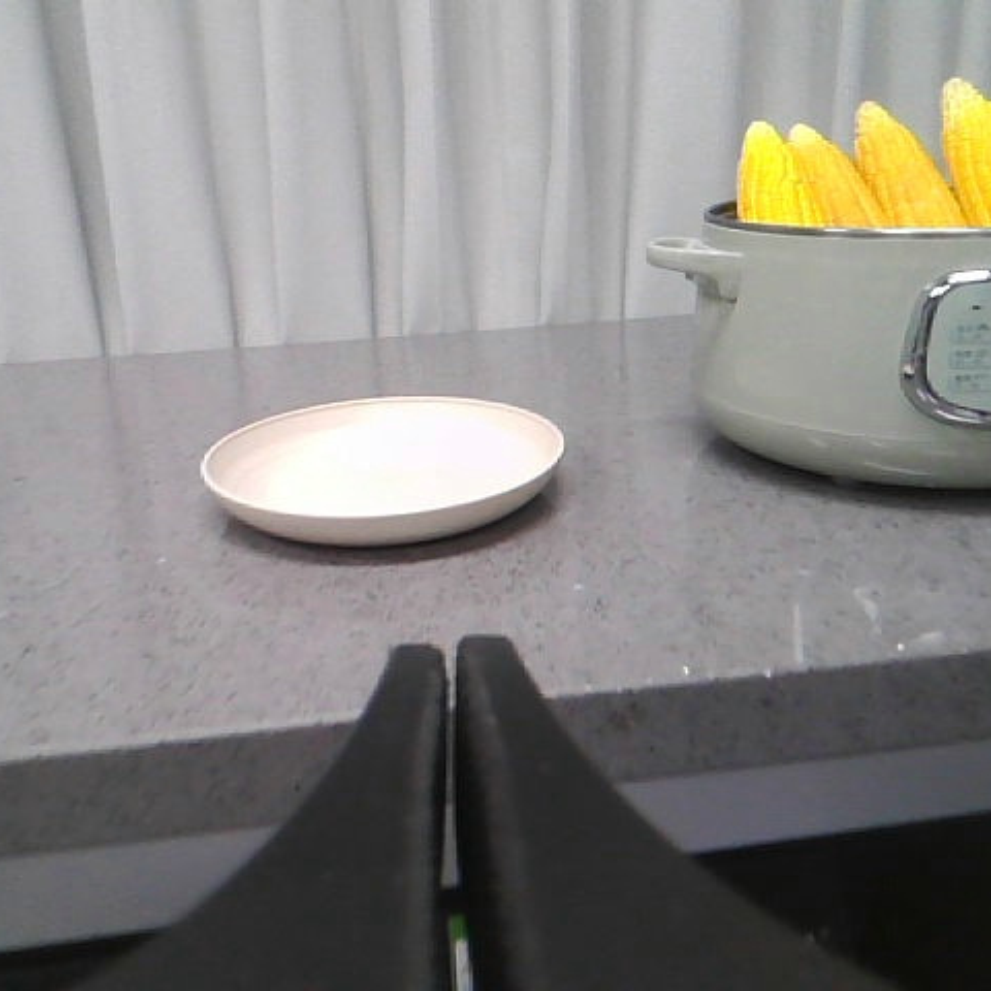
the pot depth estimate (centimetres): 46.9
fingertip-to-pot lateral offset (centimetres; count right as positive): 23.1
